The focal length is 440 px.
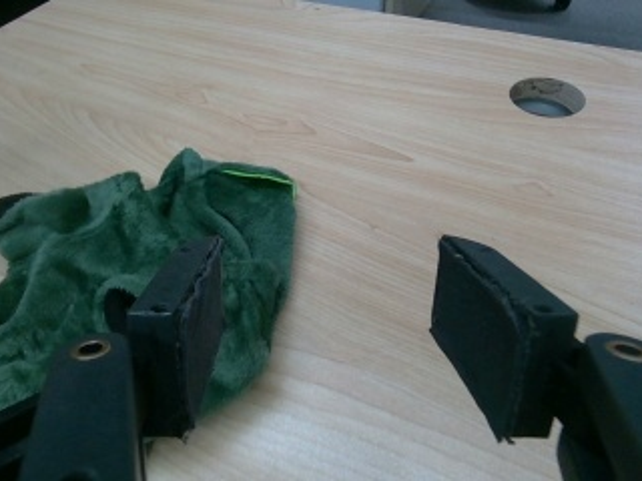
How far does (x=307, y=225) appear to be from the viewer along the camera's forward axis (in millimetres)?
258

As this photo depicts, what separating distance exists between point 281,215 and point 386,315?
0.08 m

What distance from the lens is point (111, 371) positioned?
0.200ft

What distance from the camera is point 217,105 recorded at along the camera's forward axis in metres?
0.34

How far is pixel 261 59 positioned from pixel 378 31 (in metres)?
0.11

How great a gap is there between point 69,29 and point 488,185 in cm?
45.5

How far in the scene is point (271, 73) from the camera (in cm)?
36.4

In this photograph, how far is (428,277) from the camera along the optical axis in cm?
23.2

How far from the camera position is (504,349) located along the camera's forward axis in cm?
7.6

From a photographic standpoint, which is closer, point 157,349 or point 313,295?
point 157,349

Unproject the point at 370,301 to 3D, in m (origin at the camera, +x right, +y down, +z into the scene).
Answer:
(0.025, 0.031, 0.224)

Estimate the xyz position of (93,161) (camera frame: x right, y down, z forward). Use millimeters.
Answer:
(-166, -58, 306)

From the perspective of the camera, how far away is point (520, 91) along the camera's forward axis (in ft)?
1.08

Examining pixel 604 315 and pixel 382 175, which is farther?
pixel 382 175

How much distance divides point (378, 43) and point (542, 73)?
0.13 meters

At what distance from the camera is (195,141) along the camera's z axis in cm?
31.3

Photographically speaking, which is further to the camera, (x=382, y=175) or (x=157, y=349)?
(x=382, y=175)
